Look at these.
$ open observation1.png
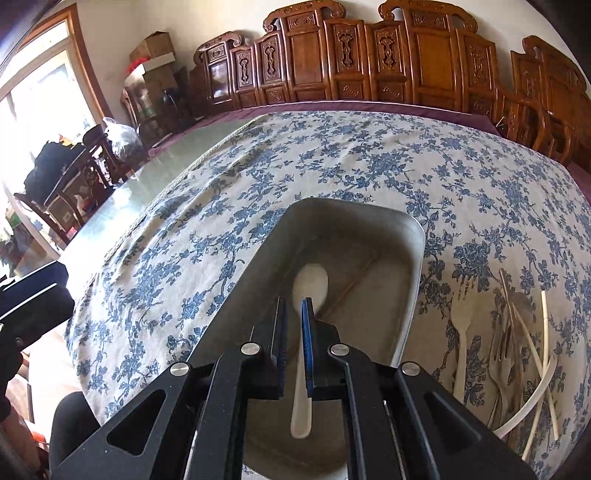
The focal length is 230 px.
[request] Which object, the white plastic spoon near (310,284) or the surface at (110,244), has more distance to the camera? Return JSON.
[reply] {"value": "surface at (110,244)"}
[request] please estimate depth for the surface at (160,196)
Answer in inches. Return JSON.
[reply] {"value_in": 16.6}
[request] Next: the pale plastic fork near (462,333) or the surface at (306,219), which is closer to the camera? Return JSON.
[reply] {"value": "pale plastic fork near (462,333)"}
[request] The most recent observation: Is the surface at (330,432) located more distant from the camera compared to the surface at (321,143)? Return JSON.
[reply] {"value": false}
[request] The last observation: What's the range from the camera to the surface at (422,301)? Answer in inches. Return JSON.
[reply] {"value_in": 6.8}
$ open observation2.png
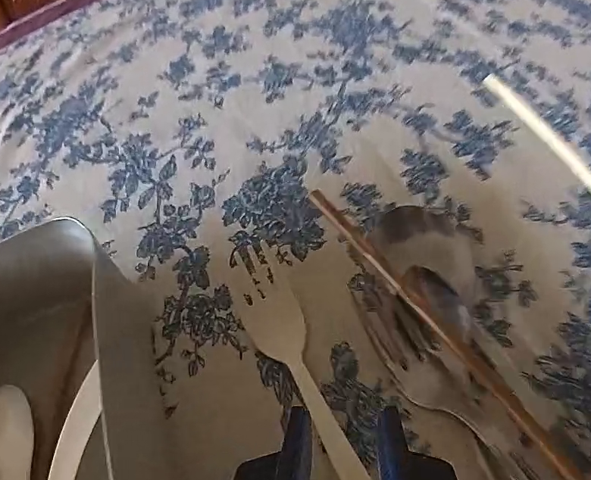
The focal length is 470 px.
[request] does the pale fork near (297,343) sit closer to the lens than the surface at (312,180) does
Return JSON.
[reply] {"value": true}
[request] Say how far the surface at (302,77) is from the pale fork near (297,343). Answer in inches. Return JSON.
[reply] {"value_in": 7.4}
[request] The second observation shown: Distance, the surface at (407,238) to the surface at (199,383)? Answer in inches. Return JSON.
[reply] {"value_in": 4.3}
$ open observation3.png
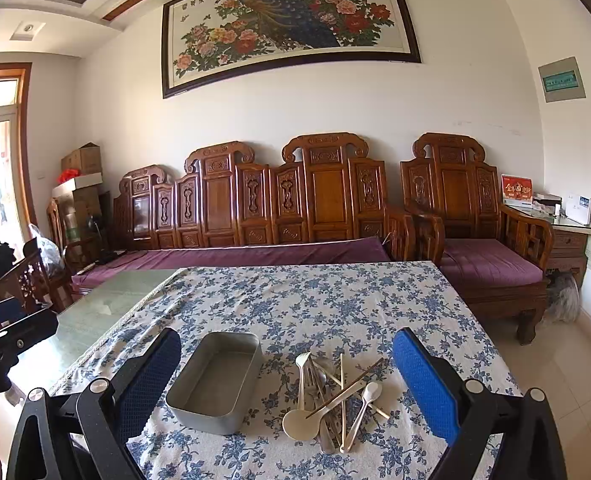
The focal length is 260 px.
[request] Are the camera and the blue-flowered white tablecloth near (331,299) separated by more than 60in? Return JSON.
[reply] {"value": false}
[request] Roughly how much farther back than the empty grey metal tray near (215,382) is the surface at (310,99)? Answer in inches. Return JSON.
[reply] {"value_in": 40.8}
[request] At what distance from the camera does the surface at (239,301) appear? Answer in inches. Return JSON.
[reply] {"value_in": 28.0}
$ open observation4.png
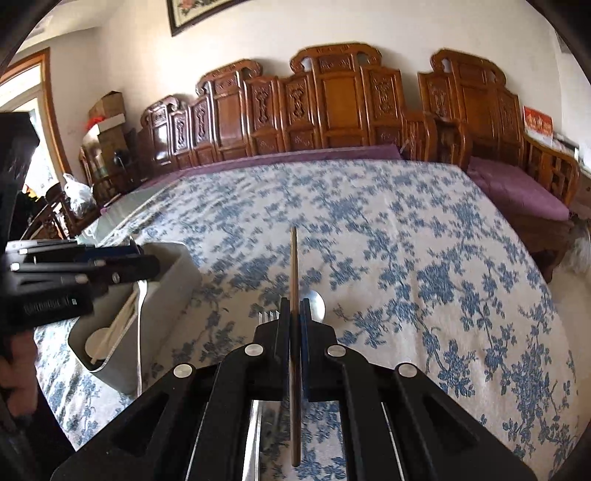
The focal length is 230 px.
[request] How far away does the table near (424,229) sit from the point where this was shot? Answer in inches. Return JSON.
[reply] {"value_in": 12.0}
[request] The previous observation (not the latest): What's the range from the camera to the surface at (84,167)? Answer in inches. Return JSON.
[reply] {"value_in": 63.4}
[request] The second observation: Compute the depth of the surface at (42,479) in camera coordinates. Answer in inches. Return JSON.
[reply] {"value_in": 6.2}
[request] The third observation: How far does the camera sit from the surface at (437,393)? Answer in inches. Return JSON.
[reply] {"value_in": 2.6}
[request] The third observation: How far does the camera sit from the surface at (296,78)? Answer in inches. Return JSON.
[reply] {"value_in": 56.0}
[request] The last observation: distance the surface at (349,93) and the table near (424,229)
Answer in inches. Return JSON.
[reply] {"value_in": 41.9}
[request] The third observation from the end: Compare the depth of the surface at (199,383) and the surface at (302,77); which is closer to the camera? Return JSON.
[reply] {"value": "surface at (199,383)"}
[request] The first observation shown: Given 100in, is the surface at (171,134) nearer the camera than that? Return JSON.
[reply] {"value": true}
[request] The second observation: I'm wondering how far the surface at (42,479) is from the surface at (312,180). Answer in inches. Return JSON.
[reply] {"value_in": 7.5}
